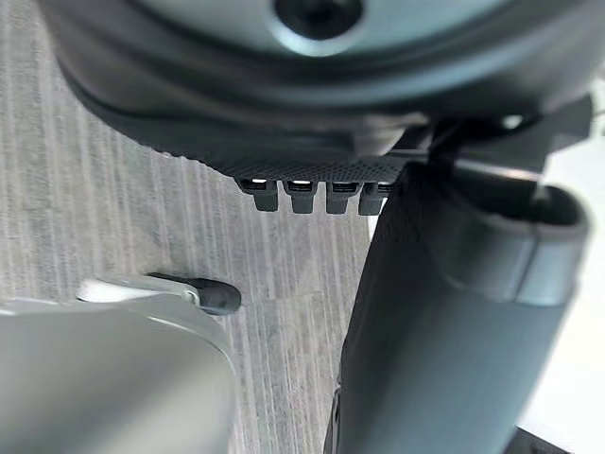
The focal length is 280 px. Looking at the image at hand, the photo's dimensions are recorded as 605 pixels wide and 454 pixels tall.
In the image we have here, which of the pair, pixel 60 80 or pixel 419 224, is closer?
pixel 419 224

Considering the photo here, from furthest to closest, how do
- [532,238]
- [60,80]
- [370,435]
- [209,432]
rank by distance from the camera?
1. [60,80]
2. [209,432]
3. [370,435]
4. [532,238]

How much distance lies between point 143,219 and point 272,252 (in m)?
0.265

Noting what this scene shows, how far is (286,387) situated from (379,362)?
710 mm

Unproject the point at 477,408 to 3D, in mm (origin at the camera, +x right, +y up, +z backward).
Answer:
(30, -30, -51)

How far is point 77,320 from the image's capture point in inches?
5.93

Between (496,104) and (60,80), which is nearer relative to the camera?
(496,104)

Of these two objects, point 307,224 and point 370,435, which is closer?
point 370,435

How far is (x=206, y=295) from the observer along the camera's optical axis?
0.534 m

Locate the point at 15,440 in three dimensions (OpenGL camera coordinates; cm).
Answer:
(-14.7, -9.8, -13.3)

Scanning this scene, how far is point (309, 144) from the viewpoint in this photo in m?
0.058

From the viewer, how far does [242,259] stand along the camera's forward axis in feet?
2.060

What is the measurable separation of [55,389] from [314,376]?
0.664 metres

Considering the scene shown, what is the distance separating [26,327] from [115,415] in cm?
6.4

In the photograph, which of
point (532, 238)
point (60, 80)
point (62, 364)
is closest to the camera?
point (532, 238)

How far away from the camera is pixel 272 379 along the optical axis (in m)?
0.671

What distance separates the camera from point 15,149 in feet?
1.583

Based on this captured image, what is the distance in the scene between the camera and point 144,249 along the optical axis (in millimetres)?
561

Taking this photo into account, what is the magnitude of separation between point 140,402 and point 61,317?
0.064m

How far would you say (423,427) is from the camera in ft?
0.183

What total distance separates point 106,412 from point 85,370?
2.3 cm

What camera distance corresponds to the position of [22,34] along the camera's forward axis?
0.474m

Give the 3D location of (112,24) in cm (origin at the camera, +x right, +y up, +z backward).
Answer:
(-3.0, 3.2, -4.2)
